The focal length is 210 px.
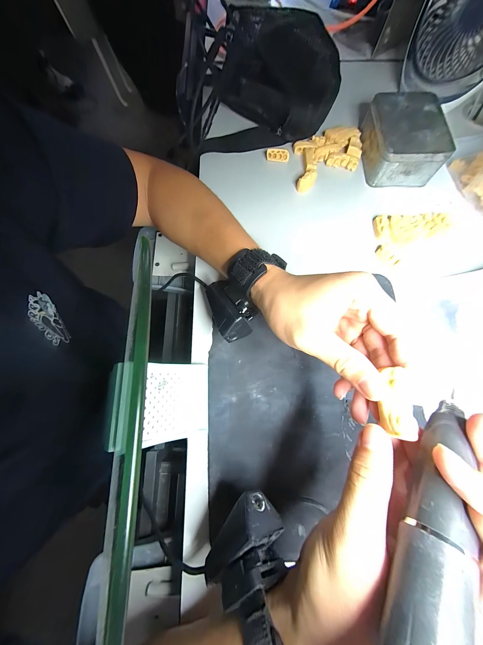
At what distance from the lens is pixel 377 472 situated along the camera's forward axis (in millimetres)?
119

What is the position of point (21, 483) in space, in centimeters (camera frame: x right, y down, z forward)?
(-19.8, 14.5, 19.3)

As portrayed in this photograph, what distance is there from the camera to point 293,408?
24.5 cm

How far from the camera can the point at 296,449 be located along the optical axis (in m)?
0.231

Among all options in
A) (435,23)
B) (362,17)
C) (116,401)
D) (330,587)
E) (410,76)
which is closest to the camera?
(330,587)

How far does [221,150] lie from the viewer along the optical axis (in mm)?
362

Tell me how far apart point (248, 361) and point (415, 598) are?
195 millimetres

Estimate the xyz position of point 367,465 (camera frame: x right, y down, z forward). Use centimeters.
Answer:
(7.1, 8.0, 12.0)

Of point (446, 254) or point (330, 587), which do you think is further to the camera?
point (446, 254)

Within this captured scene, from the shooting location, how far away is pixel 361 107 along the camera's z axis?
380 millimetres

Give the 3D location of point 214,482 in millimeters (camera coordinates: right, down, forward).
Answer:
(-28, 166, 224)

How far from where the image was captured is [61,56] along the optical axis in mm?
940

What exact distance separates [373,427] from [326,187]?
36.5 centimetres

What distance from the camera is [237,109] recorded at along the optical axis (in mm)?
376

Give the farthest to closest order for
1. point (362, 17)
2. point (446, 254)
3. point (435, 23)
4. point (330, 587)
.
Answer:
point (362, 17)
point (435, 23)
point (446, 254)
point (330, 587)

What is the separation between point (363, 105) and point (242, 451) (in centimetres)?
58.1

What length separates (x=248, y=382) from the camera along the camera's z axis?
0.831ft

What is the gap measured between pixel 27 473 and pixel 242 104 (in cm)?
57.1

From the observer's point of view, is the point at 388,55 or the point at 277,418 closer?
the point at 277,418

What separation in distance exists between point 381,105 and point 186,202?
1.079 ft

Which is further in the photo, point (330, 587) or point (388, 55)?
point (388, 55)

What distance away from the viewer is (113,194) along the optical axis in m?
0.269

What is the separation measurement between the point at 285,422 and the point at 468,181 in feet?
1.410
